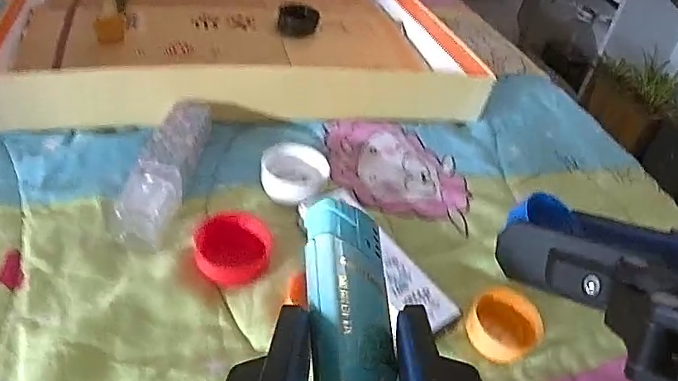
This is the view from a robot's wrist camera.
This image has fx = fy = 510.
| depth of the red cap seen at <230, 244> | 20 cm |
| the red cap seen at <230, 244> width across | 3 cm |
